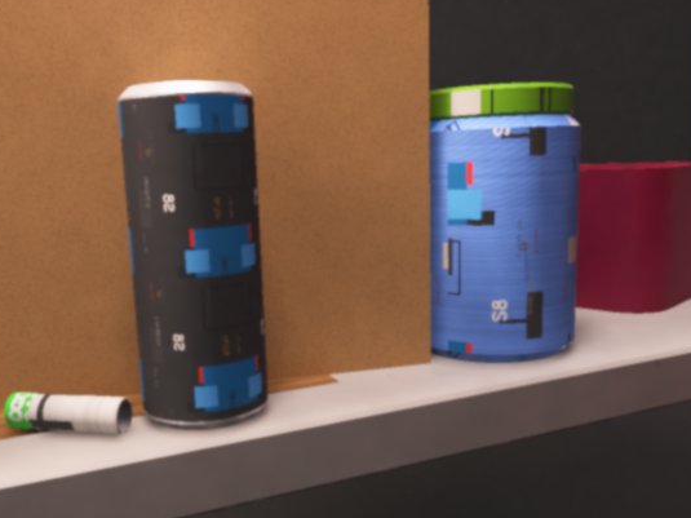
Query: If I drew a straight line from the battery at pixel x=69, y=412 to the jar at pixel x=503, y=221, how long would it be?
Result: around 212 millimeters
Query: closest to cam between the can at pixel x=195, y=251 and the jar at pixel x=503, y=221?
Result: the can
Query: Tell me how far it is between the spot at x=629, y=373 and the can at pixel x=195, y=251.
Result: around 228 millimeters
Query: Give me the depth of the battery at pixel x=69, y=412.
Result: around 272 millimeters
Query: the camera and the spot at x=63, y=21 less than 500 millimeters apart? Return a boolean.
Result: true
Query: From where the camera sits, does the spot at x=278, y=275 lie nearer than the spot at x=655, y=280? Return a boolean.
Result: true
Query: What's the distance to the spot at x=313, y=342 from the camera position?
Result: around 345 millimeters
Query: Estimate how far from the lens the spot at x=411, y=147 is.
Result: around 347 millimeters
